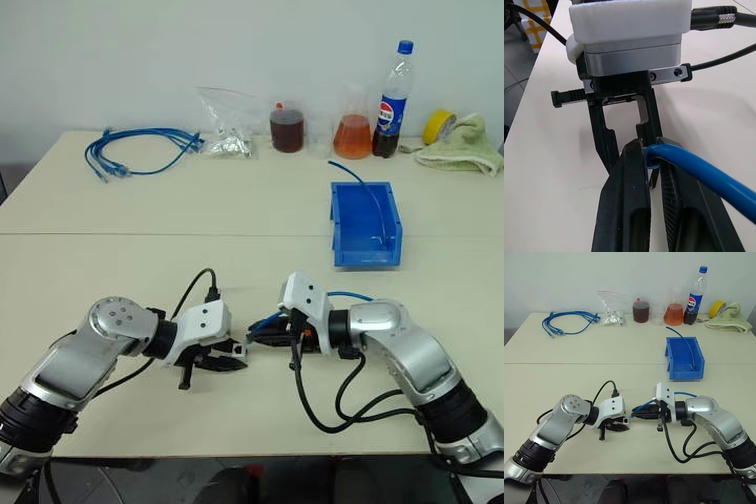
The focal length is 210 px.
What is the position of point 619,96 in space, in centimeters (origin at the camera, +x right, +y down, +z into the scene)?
(-0.7, -1.9, 13.7)

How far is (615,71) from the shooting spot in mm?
104

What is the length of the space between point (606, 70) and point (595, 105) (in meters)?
0.04

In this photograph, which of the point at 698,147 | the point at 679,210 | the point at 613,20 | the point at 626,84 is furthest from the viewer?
the point at 698,147

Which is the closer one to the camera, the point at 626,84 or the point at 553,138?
the point at 626,84

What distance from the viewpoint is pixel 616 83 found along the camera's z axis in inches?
5.06

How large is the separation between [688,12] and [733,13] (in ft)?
0.13

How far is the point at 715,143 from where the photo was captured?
0.20 meters

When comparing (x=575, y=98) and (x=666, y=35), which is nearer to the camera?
(x=666, y=35)

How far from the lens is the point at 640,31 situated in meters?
0.09

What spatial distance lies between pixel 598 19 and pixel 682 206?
7.6 cm

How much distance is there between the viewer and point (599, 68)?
0.10m

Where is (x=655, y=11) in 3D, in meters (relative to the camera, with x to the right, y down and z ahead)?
(0.011, -0.048, 0.087)

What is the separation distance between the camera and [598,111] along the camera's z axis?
0.14 metres

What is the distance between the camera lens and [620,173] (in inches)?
2.78

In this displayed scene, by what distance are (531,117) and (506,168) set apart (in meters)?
0.06

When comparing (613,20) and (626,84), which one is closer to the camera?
(613,20)

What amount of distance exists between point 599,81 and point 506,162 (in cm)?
13.5

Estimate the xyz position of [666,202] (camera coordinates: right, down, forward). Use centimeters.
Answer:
(1.3, 2.7, 7.3)

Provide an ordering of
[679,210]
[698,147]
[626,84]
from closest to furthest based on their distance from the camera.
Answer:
[679,210] → [626,84] → [698,147]

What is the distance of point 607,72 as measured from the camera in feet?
0.34

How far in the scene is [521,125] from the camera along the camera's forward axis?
0.22 metres

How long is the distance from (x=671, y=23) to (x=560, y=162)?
0.488 feet
